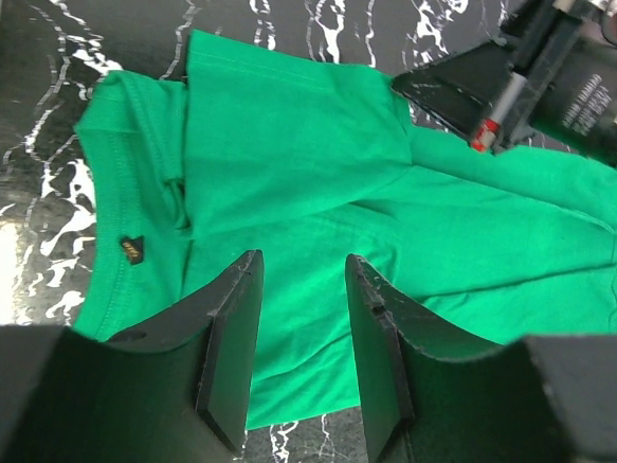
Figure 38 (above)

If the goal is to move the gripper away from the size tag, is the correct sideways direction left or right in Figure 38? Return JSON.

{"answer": "right"}

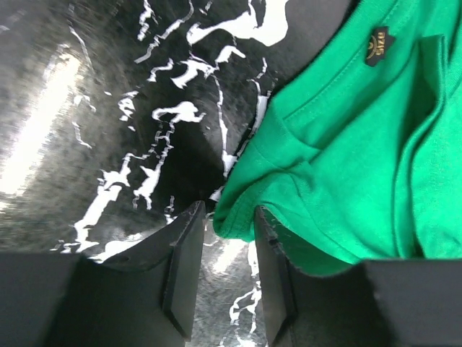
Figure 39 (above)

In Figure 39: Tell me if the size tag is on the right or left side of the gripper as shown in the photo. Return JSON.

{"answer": "right"}

